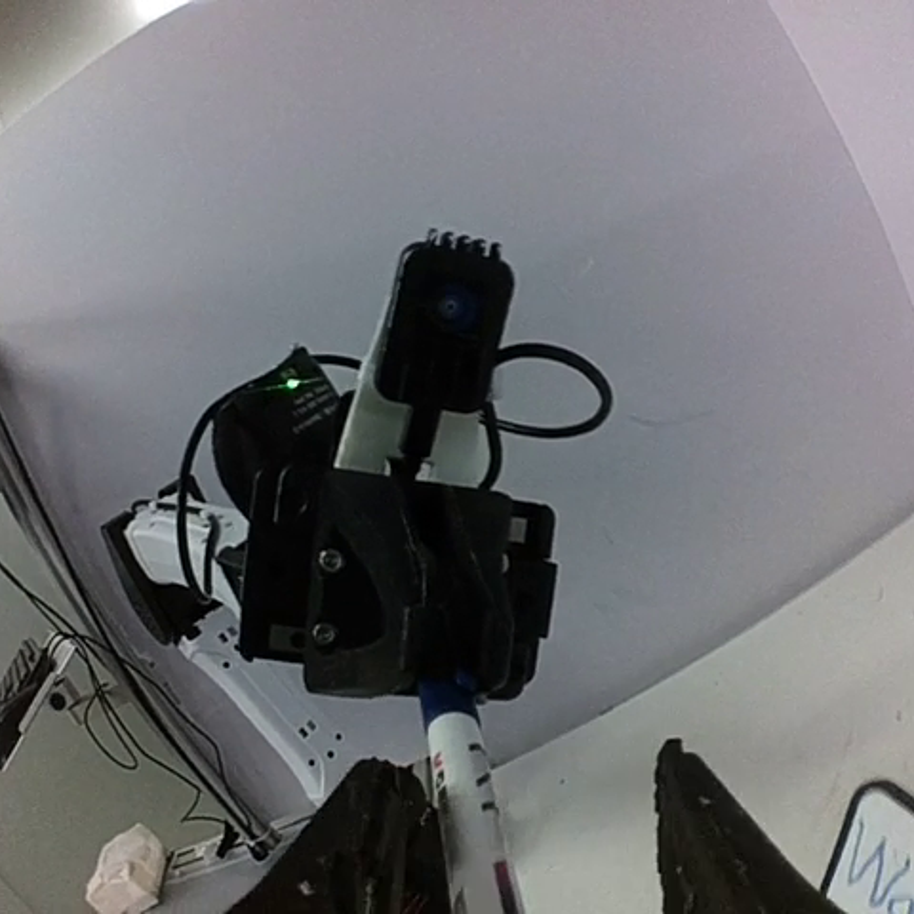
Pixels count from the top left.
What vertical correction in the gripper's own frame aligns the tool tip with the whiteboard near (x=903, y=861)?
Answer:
15.8 centimetres down
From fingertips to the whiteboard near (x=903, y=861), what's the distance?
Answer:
About 23.1 centimetres
